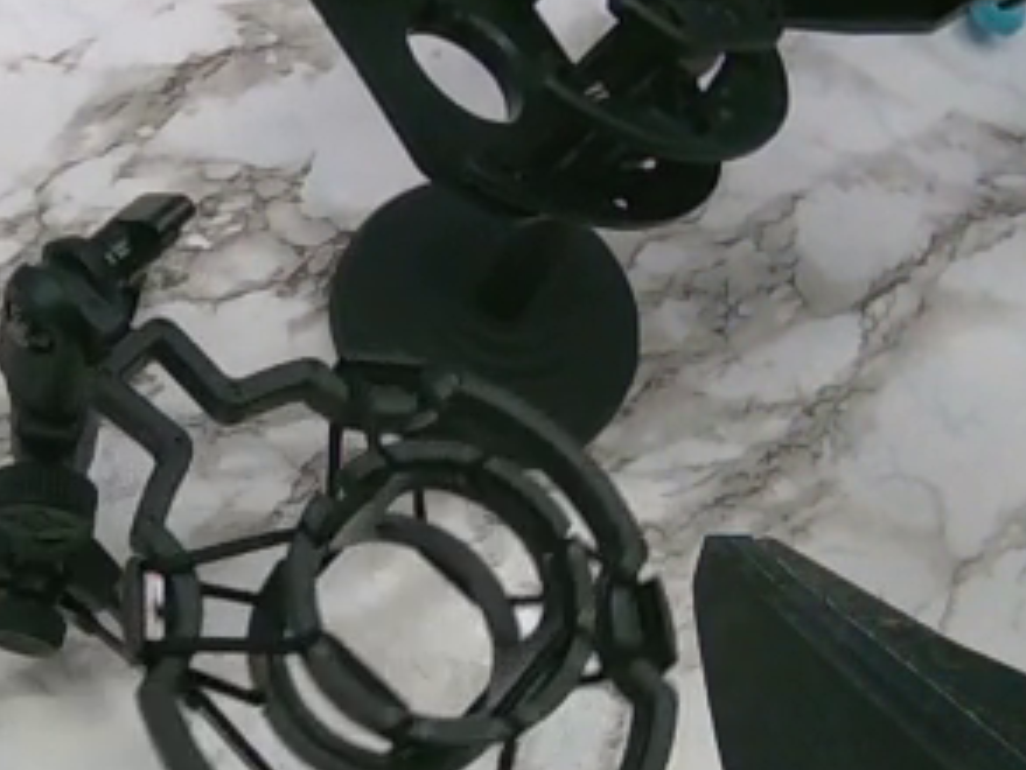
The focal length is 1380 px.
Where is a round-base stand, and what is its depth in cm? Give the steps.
Position in the image: (523, 306)
Edges: (347, 251), (640, 356)
Apparent size = √((640 - 347)² + (356 - 251)²) = 311 px
True size ≈ 10.9 cm
Depth = focal length × true size / apparent size = 1380 × 10.9 / 311 = 48.4 cm
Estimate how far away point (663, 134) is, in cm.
27.9
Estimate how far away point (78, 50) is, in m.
0.493
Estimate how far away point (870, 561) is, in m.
0.481
